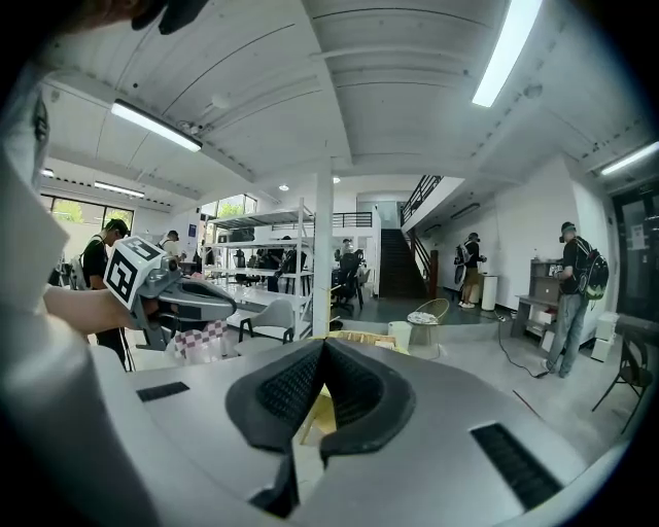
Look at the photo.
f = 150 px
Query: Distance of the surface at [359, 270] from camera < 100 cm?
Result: no
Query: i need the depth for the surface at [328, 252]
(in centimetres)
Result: The camera is 229 cm from the surface at [328, 252].
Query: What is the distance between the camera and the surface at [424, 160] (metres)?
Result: I'd say 1.90 m.
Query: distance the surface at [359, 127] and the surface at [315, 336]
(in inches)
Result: They're about 118 in apart.
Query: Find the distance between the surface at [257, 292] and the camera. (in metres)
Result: Close to 2.52 m.
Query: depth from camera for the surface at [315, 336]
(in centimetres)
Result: Roughly 228 cm.
